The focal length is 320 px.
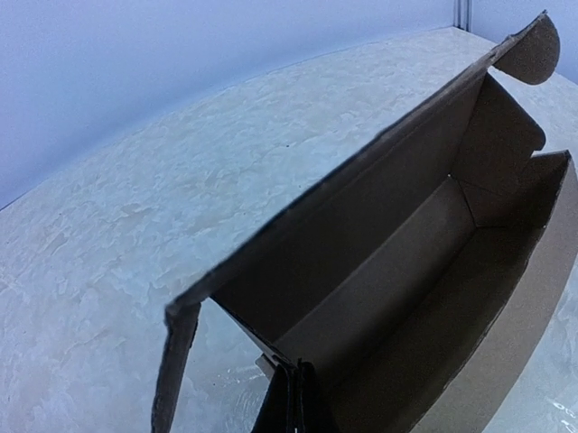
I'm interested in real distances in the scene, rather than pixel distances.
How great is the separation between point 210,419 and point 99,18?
516 millimetres

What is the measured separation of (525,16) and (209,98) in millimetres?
617

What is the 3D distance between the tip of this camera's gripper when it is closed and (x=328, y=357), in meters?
0.084

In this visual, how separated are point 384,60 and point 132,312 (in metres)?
0.472

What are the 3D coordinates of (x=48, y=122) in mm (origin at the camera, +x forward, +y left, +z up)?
(412, 405, 159)

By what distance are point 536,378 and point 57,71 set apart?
654mm

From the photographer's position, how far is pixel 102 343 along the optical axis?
21.3 centimetres

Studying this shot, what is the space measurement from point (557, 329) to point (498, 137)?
0.134m

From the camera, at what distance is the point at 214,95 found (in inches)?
18.33

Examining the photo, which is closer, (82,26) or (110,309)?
(110,309)

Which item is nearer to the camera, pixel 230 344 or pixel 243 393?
pixel 243 393

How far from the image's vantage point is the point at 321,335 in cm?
16.9

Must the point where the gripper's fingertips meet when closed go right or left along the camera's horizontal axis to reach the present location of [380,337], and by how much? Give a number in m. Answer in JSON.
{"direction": "right", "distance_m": 0.053}

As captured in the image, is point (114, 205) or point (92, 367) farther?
point (114, 205)

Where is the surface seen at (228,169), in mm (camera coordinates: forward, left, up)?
(326, 63, 50)

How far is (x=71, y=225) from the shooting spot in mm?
325

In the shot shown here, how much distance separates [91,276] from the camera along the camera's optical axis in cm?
26.5

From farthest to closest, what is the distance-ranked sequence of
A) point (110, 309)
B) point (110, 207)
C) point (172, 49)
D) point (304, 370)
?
point (172, 49) → point (110, 207) → point (110, 309) → point (304, 370)

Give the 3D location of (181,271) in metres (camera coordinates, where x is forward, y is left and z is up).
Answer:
(0.249, 0.089, -0.044)

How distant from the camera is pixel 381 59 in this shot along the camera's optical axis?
0.446m

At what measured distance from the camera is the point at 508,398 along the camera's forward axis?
13.5 cm

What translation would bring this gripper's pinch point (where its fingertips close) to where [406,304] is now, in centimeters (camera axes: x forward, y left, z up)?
(8.6, -7.0, -0.2)

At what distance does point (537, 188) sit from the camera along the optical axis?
0.141 m

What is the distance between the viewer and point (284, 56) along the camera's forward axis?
51.3 cm

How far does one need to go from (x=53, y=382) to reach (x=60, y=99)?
1.404 feet

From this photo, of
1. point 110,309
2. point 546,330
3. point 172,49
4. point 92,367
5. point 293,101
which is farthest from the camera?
point 172,49

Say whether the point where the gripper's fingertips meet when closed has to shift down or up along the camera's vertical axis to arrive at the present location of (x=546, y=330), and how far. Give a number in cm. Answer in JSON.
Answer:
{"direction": "down", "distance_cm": 2.4}
